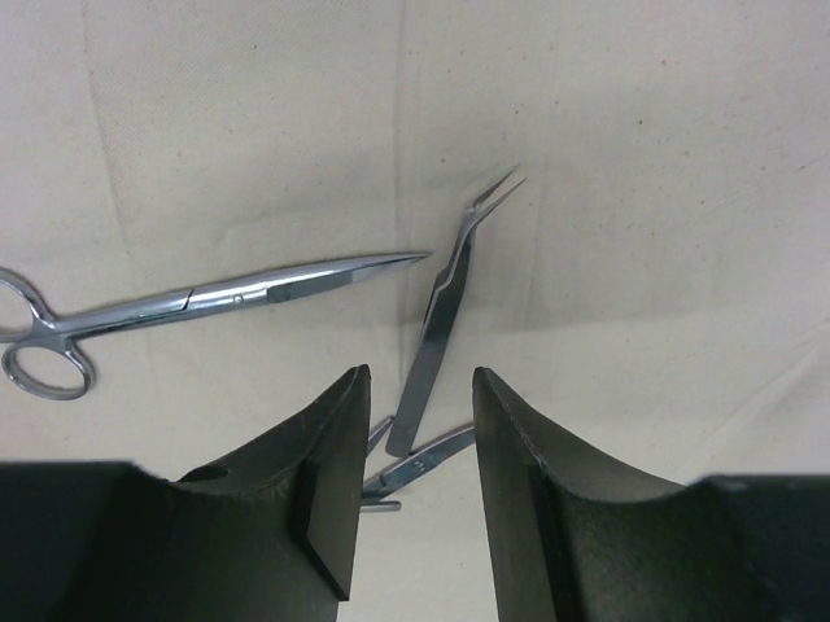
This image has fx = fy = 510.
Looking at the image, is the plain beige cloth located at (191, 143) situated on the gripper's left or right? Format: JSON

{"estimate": "left"}

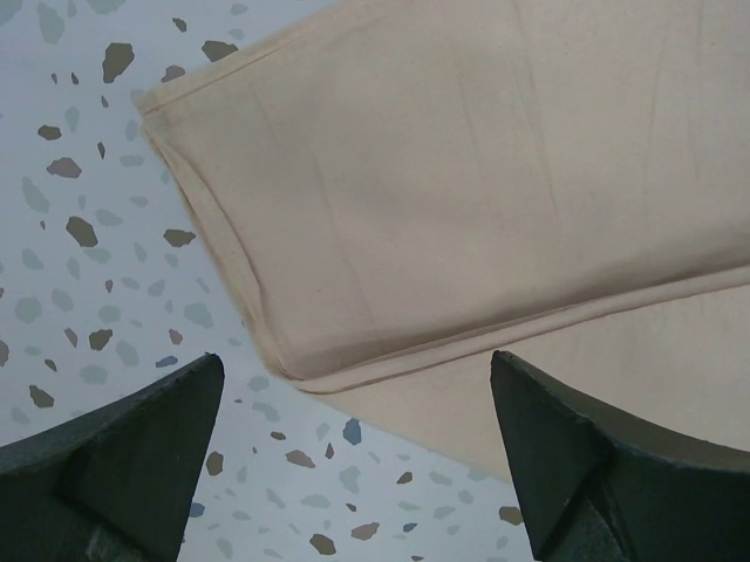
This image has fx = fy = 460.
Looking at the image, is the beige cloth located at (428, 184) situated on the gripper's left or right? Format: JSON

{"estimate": "right"}

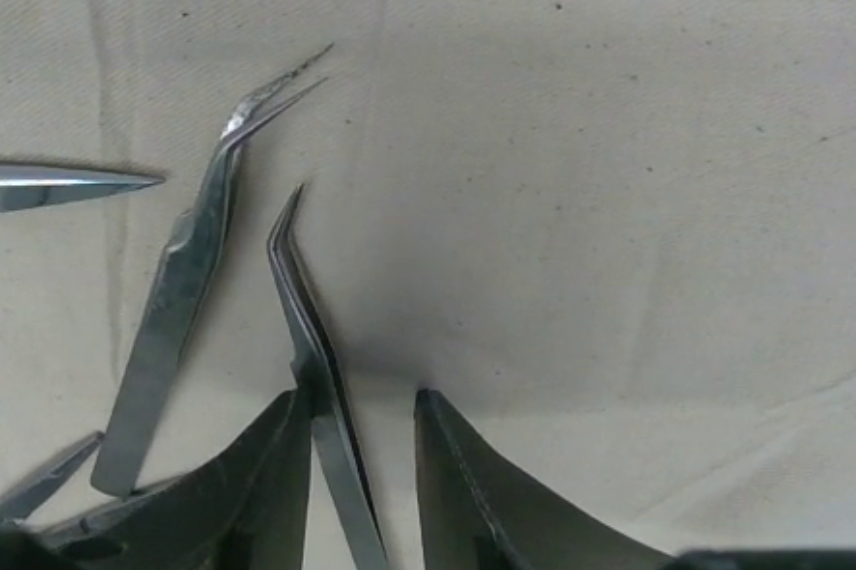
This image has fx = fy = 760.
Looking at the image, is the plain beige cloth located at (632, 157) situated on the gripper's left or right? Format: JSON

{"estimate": "right"}

